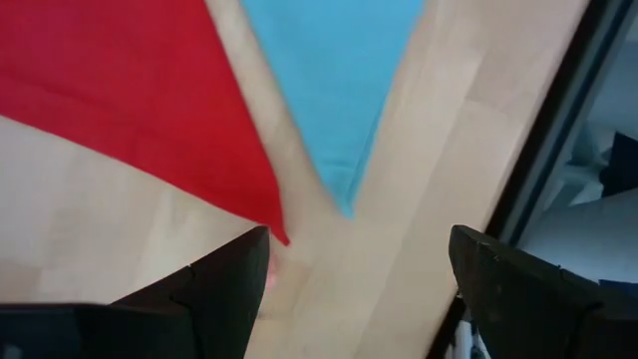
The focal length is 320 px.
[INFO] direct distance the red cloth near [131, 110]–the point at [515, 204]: 22.6 cm
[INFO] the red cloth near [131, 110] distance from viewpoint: 15.9 cm
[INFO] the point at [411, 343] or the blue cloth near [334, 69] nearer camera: The blue cloth near [334, 69]
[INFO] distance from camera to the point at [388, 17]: 17.2 cm
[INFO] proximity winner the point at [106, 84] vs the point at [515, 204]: The point at [106, 84]
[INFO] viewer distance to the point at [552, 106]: 19.6 cm
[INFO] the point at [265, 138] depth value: 17.4 cm
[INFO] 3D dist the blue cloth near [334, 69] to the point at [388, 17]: 4.1 cm
